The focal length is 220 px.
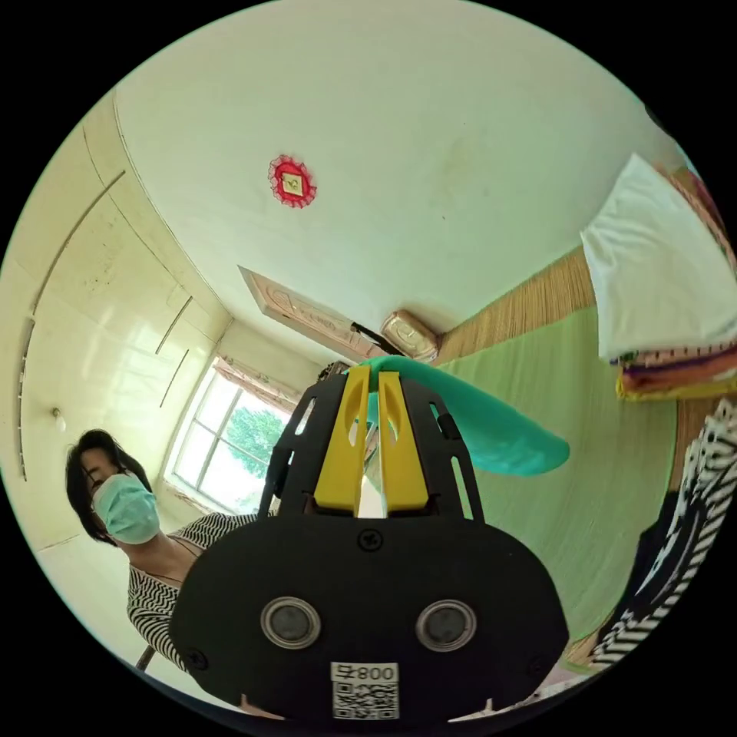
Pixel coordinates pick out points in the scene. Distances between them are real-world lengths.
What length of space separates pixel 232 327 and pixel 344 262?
341.0 centimetres

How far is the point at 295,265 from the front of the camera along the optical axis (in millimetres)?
1337

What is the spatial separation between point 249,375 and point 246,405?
59.9cm

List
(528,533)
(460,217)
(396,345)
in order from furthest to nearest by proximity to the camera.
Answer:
(396,345) → (460,217) → (528,533)

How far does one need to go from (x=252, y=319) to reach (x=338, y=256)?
263.3cm

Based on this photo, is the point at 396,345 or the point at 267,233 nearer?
the point at 267,233

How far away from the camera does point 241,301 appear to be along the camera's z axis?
2.53 metres

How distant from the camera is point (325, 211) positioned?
82.8 cm

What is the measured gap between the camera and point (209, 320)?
9.420ft

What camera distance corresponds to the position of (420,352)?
151.3 centimetres

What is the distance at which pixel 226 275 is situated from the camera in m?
1.94

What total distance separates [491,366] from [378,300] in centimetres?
84.7

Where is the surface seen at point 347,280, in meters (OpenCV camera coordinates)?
(-0.164, -0.586, 1.281)

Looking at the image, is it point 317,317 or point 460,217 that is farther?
point 317,317

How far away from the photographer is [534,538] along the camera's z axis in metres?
0.29

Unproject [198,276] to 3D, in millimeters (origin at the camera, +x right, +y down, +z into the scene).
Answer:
(-2356, -1309, 2172)

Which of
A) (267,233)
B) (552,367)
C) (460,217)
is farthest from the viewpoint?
(267,233)

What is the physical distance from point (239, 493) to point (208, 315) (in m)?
3.26

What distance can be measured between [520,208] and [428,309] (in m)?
0.76

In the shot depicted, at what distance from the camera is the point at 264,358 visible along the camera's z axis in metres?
3.54

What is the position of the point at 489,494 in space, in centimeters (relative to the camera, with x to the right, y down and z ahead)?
(30.5, 31.6, 46.9)

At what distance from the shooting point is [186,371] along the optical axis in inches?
111.10

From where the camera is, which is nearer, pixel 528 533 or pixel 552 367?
pixel 528 533
